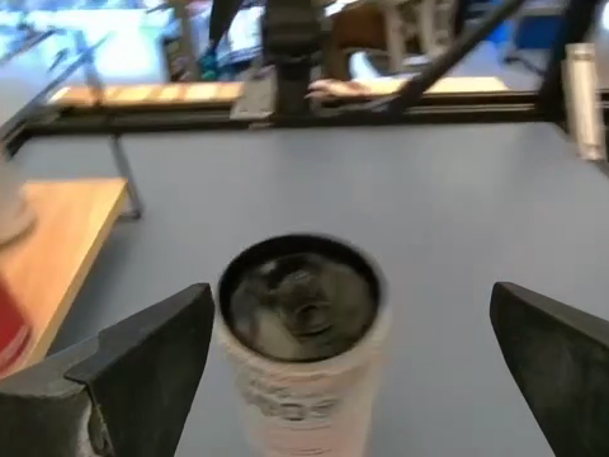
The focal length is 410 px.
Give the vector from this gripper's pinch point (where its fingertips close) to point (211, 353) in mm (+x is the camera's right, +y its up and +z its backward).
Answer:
(-85, -76, -209)

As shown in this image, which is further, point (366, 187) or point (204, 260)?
point (366, 187)

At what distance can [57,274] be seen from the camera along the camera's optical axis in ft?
1.041

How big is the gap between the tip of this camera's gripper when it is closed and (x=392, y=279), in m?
0.282

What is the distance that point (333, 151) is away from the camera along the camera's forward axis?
592mm

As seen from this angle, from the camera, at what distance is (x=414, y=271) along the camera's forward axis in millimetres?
390

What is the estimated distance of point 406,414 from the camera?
0.899ft

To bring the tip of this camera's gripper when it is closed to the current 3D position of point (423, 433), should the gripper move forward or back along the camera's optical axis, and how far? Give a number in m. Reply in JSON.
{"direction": "forward", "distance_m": 0.154}

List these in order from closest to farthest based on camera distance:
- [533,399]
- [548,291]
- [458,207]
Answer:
1. [533,399]
2. [548,291]
3. [458,207]

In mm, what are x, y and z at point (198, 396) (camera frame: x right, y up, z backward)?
(-74, -119, -289)

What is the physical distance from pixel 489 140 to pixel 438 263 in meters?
0.326

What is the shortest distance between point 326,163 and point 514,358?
0.485 metres

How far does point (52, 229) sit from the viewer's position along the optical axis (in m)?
0.364

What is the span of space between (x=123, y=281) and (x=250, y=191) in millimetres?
187

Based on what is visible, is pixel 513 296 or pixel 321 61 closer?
pixel 513 296

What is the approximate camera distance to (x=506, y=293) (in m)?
0.099

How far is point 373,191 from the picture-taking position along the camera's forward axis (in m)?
0.507

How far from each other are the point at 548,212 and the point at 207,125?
49.1 cm

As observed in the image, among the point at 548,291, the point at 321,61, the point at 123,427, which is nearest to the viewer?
the point at 123,427

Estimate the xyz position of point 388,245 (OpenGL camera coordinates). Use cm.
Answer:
(8.7, -1.8, -42.1)

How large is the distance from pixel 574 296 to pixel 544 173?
24.2cm

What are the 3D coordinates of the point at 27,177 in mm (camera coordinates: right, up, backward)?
(-366, 68, -549)

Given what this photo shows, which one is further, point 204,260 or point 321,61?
point 321,61

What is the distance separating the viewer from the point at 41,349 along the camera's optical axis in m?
0.273

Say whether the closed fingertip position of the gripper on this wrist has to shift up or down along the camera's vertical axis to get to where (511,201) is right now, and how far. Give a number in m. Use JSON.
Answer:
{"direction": "up", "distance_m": 0.053}

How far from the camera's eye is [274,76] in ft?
1.872

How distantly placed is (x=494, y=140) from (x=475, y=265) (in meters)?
0.319
